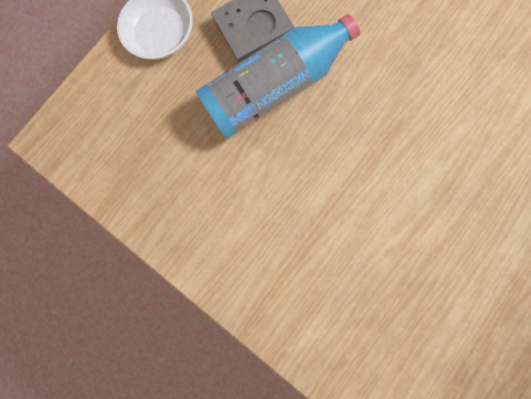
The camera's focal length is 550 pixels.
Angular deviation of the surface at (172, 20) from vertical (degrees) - 90 degrees
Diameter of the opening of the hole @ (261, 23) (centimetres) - 4 centimetres
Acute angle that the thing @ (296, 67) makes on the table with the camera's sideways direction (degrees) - 32 degrees
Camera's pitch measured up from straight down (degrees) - 12 degrees
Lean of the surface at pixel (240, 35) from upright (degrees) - 90 degrees
